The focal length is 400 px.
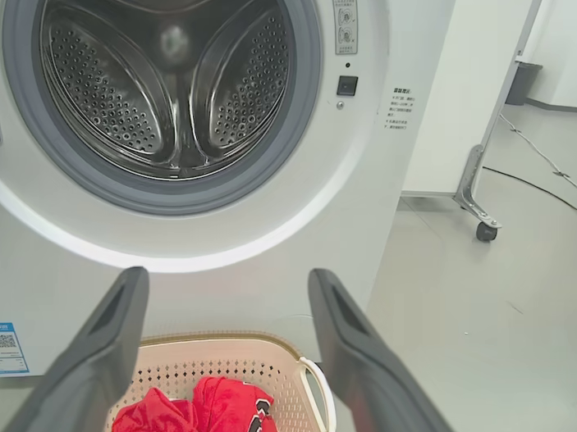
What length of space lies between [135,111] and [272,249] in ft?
0.826

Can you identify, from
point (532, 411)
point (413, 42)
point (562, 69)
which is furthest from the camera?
point (562, 69)

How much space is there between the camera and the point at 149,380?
20.68 inches

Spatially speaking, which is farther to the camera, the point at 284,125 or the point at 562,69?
the point at 562,69

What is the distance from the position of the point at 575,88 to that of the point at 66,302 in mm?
3488

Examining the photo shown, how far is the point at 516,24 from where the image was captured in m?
1.175

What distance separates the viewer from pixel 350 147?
0.525 metres

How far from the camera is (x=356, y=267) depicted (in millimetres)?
587

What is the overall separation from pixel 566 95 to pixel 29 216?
136.68 inches

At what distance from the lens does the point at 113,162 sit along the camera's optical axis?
475 millimetres

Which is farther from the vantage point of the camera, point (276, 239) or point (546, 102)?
point (546, 102)

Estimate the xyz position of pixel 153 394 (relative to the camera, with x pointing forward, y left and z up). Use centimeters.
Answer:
(46.4, 16.4, -22.1)

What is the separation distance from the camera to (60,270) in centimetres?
48.7

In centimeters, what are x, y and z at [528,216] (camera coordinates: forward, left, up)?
(140.6, -77.6, -0.6)

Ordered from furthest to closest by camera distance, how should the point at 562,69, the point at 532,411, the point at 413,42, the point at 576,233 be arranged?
the point at 562,69 > the point at 576,233 > the point at 532,411 > the point at 413,42

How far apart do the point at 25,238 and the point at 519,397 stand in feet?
2.699

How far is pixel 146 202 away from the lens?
0.506 metres

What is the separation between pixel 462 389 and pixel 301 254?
409mm

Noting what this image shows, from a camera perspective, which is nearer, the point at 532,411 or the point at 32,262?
the point at 32,262

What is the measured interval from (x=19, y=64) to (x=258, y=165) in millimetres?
290

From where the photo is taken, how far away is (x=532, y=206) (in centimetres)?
149.9

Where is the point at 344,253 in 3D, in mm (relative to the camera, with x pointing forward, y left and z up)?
(572, -77, -54)

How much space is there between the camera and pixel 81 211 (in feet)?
1.597
